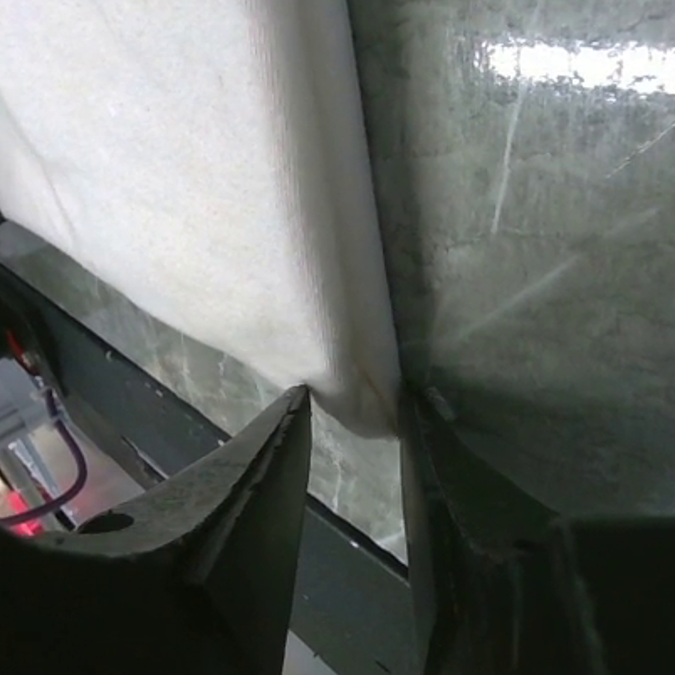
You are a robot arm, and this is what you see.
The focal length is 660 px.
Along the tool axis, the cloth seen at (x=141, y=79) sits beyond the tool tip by 1.5 in.
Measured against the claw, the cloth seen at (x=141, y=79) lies left.
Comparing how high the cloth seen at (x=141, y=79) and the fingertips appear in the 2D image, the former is higher.
